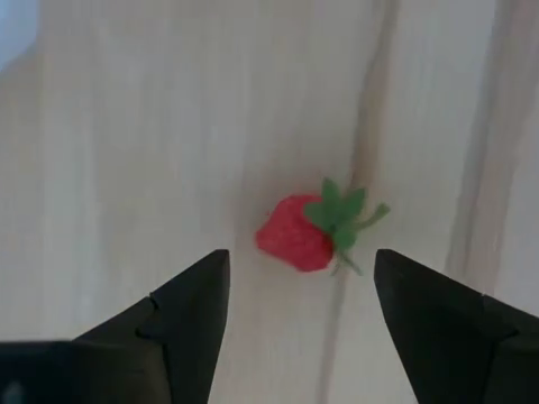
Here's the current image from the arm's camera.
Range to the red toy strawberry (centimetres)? 14.9 cm.
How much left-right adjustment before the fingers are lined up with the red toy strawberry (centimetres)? 0.5 cm to the right.
